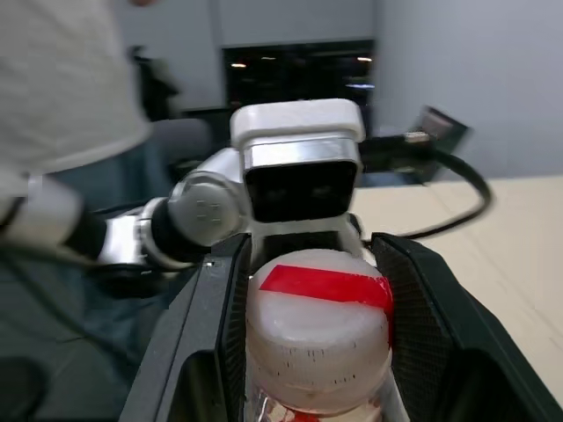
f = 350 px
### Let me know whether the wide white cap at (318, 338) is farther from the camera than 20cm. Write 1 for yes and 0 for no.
0

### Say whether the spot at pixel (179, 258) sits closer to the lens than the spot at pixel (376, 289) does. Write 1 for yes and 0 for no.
0

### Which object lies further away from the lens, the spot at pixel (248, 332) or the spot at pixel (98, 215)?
the spot at pixel (98, 215)

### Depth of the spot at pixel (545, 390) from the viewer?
5.7cm

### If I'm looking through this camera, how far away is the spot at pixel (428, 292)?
7.0cm

